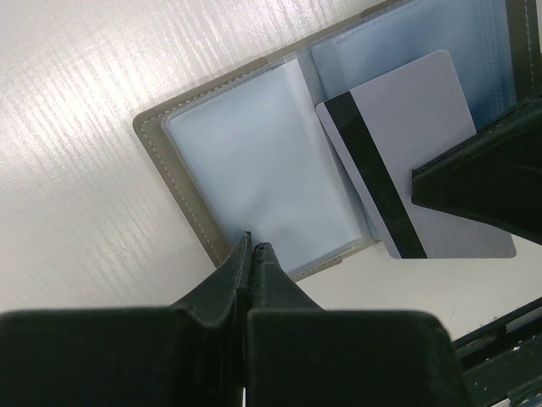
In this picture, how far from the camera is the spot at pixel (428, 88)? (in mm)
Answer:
119 millimeters.
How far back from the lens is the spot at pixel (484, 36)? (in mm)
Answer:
129 millimeters.
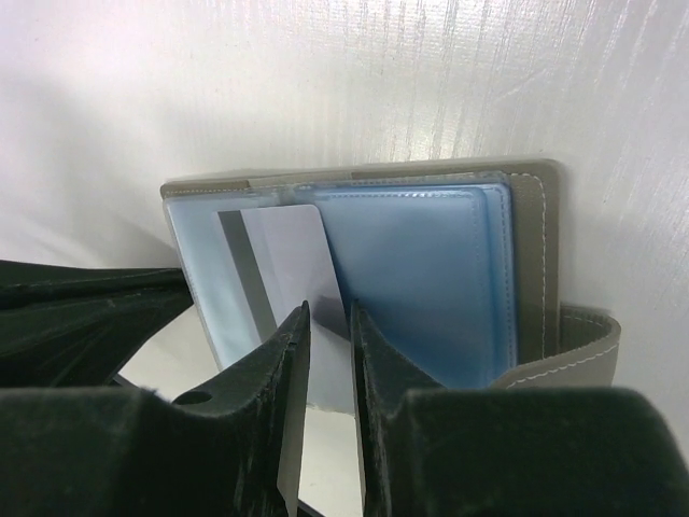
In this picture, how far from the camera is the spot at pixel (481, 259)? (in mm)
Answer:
117 millimeters.
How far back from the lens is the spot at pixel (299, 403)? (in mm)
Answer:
125 millimeters.
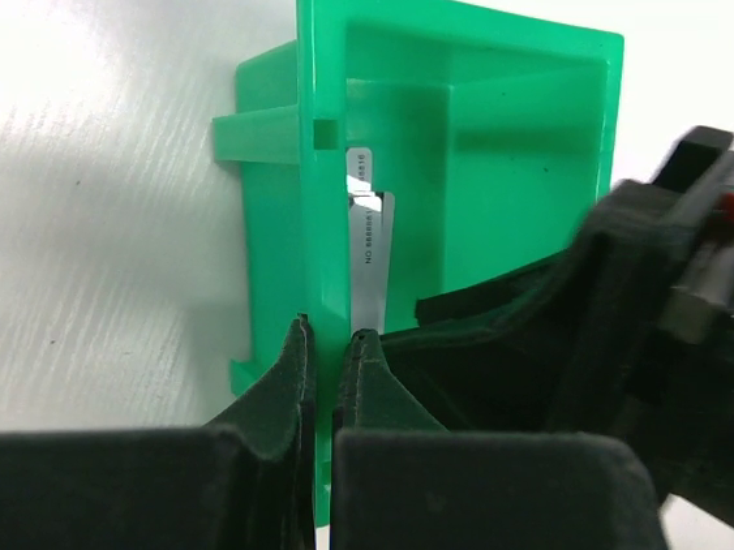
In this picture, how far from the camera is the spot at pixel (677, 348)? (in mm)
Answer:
97 millimeters.
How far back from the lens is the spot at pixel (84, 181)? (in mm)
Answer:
162 millimeters.
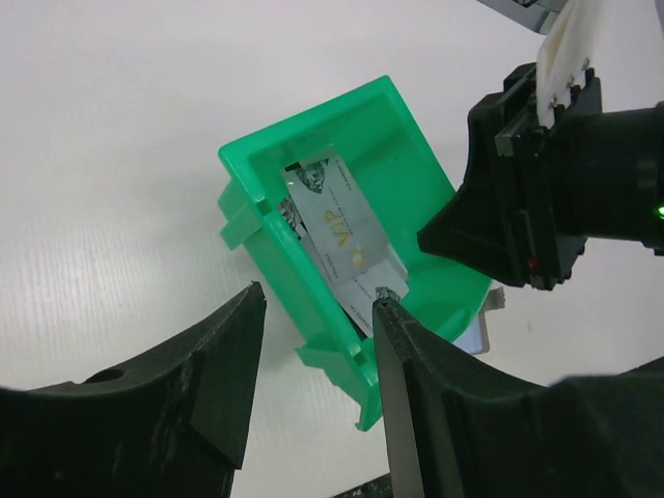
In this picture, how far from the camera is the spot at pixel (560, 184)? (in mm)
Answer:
176 millimeters.
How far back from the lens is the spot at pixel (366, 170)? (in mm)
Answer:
299 millimeters.
